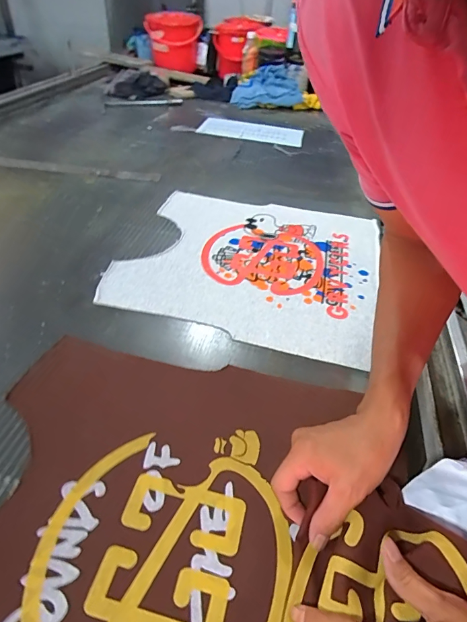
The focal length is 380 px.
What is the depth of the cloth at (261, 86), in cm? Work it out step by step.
Edge pixels: (231, 95), (302, 93)
Physical size ≈ 25.8 cm
Size in pixels = sqrt((302 - 231)^2 + (95 - 93)^2) = 71 px
Distance from the camera = focal length * physical size / size in pixels = 380 * 25.8 / 71 = 138.1 cm
